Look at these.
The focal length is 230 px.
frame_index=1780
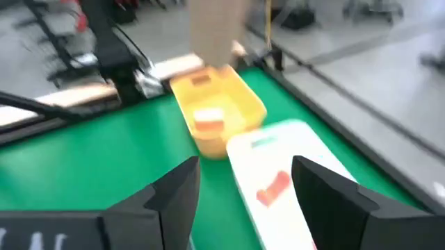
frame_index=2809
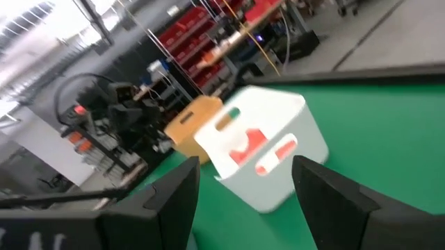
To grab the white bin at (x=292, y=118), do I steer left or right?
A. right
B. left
A
